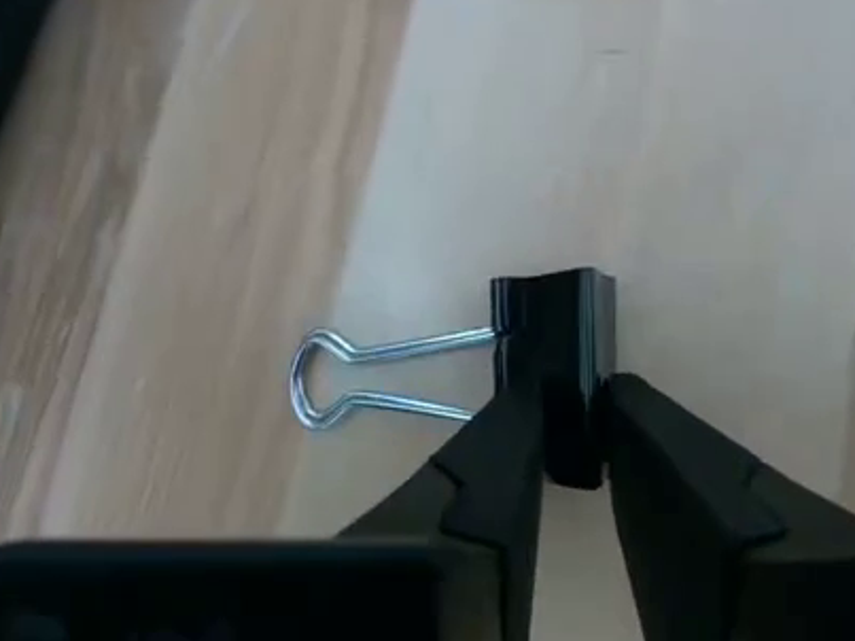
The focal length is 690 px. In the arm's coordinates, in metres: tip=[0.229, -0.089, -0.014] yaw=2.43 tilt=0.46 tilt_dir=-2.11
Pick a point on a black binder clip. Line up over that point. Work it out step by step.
Black binder clip: pixel (550, 361)
Going straight down, the gripper lands at: (579, 411)
Error right in the picture ≈ -0.004 m
Error up in the picture ≈ 0.008 m
Picture right, in the arm's axes = (cos(yaw), sin(yaw)) = (cos(2.43), sin(2.43)) = (-0.757, 0.653)
Picture up, in the arm's axes = (-sin(yaw), cos(yaw)) = (-0.653, -0.757)
Move = error right × picture right + error up × picture up = -0.004 × (-0.757, 0.653) + 0.008 × (-0.653, -0.757) = (-0.002, -0.009) m
Goal = tip + move = (0.229, -0.089) + (-0.002, -0.009) = (0.227, -0.098) m
Length of the move = √((-0.002)² + (-0.009)²) = 0.009 m
Lined up before moving (within 0.02 m)? 0.009 < 0.02, so yes
